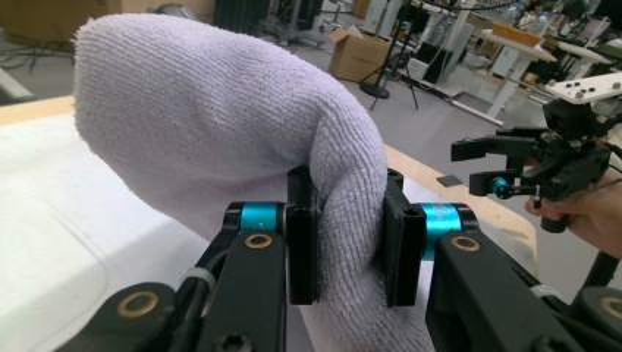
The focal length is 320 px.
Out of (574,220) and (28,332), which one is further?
(574,220)

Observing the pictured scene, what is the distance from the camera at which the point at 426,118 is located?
2560mm

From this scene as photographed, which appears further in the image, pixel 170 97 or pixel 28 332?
pixel 28 332

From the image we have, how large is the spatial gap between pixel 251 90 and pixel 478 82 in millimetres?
4399

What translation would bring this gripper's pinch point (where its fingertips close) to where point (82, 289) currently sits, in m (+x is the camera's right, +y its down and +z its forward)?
(-0.157, 0.066, 0.090)

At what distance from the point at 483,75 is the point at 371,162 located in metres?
4.673

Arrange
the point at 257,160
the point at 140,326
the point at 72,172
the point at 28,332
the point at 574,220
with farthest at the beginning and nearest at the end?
the point at 574,220 → the point at 72,172 → the point at 28,332 → the point at 257,160 → the point at 140,326

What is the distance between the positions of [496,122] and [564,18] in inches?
104.30

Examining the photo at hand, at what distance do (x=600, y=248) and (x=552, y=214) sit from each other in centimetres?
5.7

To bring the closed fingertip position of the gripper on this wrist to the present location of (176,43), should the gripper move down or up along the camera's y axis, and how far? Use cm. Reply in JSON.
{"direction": "up", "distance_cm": 4.6}

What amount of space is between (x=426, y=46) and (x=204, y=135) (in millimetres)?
3523

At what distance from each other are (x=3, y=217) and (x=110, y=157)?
19.8cm

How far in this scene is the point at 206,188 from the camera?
0.386 feet

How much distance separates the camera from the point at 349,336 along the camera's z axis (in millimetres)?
81

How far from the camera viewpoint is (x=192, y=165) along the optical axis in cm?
10.4

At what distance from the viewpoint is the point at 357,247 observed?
82mm

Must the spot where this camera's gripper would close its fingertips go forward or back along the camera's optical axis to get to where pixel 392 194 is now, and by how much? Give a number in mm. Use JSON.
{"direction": "back", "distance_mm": 27}

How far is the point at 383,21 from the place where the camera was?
11.545 feet

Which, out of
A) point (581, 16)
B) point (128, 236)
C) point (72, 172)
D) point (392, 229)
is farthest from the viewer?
point (581, 16)

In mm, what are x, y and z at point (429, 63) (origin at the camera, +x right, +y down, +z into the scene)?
(1167, -1113, 3144)

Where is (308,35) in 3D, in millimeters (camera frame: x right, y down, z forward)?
(-27, -1509, 3419)

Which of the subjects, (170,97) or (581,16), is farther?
(581,16)

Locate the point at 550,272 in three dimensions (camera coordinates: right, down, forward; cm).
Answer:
(104.3, 41.8, 137.4)

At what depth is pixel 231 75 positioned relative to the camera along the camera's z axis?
0.093 m

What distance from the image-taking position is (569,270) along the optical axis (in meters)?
1.414

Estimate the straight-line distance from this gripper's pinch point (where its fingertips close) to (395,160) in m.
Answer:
0.396

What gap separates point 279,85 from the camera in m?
0.091
